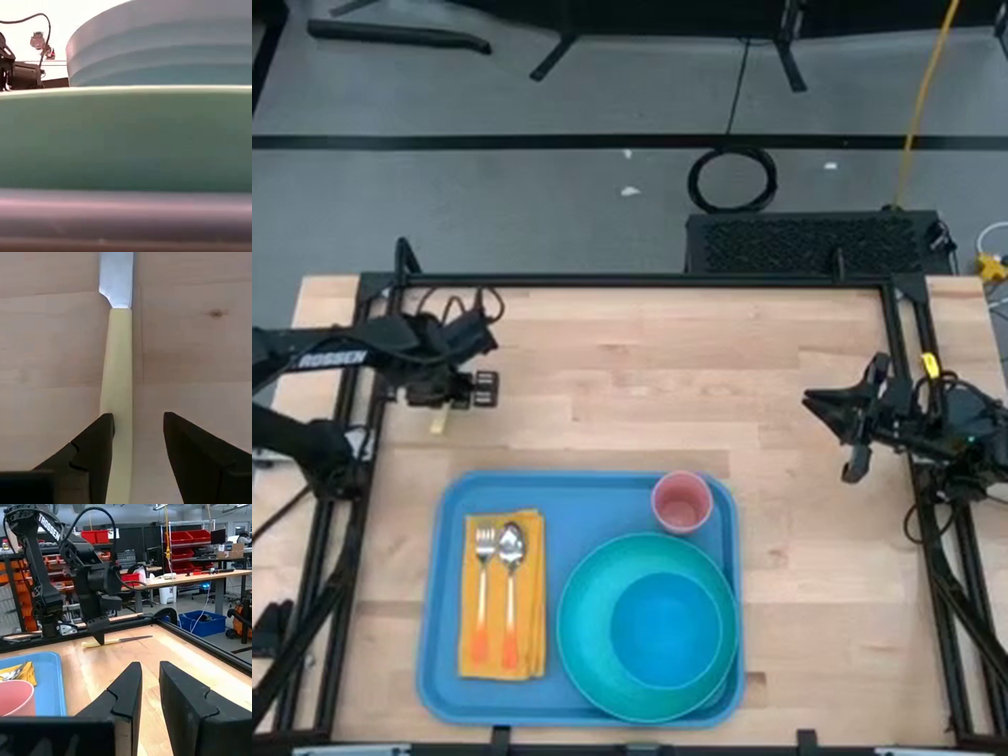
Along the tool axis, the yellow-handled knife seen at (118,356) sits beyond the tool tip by 0.2 inches.
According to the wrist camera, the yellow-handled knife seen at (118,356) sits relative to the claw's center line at 1.2 inches up.
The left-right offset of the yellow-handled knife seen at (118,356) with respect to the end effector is 0.3 inches to the left.
